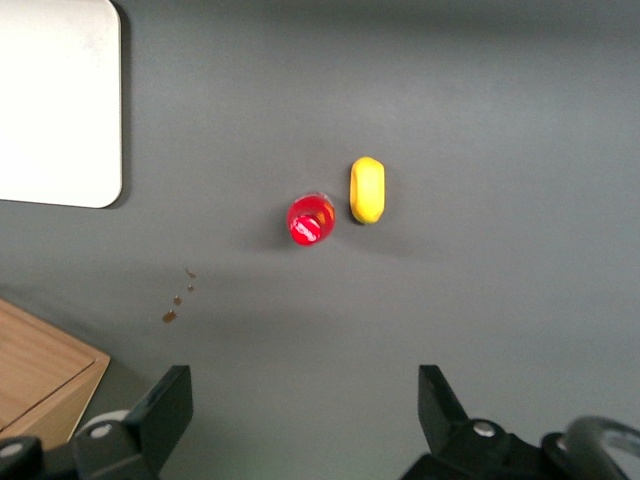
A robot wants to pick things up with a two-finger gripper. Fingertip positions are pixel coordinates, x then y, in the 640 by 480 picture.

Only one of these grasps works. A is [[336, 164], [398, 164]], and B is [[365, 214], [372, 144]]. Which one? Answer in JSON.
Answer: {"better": "A", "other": "finger_hits_object"}

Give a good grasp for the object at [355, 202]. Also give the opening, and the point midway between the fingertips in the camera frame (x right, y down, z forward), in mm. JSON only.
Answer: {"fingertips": [[343, 190], [389, 190]], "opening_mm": 60, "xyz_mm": [54, -65, 501]}

